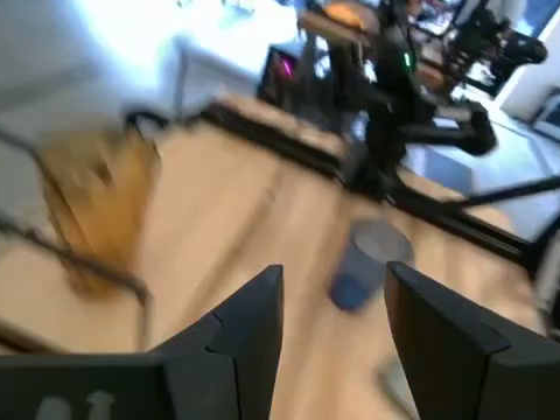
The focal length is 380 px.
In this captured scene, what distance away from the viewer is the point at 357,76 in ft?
1.86

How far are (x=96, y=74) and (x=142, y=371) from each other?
2696mm

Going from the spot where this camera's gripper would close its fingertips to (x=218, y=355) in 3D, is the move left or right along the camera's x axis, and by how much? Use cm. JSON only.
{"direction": "left", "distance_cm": 2.5}

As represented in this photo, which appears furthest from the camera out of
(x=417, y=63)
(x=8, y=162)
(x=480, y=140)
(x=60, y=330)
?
(x=8, y=162)

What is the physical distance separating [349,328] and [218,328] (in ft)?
1.51

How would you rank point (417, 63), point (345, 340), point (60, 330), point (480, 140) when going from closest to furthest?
point (60, 330) → point (345, 340) → point (417, 63) → point (480, 140)

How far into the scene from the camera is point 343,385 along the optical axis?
0.43m

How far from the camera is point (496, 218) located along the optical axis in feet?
2.68

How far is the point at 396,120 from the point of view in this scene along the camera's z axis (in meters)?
0.66

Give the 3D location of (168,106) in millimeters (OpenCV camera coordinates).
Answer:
(-676, -629, 2339)

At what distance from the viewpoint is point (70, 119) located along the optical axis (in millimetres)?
1950

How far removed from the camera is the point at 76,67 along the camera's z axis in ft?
7.69

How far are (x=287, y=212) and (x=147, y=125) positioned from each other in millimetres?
297

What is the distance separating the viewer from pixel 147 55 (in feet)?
9.06

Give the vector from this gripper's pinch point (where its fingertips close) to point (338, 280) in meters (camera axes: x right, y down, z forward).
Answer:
(0.064, 0.074, 0.395)

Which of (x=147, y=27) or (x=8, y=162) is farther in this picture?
(x=147, y=27)

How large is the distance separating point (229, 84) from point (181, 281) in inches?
101.14

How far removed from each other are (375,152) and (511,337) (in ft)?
2.20

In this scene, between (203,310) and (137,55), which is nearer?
(203,310)

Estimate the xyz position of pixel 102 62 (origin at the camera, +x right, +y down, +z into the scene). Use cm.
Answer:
(-114.1, -94.8, 247.9)

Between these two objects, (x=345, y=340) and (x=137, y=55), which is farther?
(x=137, y=55)

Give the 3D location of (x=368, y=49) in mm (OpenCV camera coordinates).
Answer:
(150, -272, 637)

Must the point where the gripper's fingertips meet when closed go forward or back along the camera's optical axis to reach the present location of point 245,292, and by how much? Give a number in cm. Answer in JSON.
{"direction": "back", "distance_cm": 2.3}

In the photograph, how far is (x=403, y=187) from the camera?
76.9 centimetres

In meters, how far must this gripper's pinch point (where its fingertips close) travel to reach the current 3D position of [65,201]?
0.28

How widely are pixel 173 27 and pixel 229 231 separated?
3.31 m

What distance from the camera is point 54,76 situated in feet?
7.18
